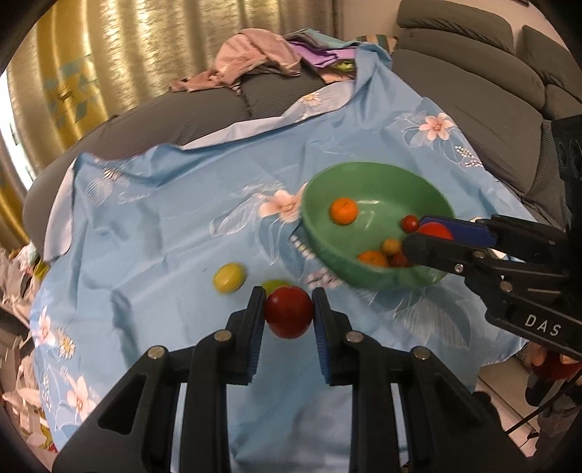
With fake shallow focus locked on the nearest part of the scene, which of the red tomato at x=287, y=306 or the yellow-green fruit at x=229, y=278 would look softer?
The yellow-green fruit.
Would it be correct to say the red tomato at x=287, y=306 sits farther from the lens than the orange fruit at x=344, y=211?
No.
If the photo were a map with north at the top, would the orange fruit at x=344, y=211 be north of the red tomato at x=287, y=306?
Yes.
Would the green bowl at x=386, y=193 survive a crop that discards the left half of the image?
Yes.
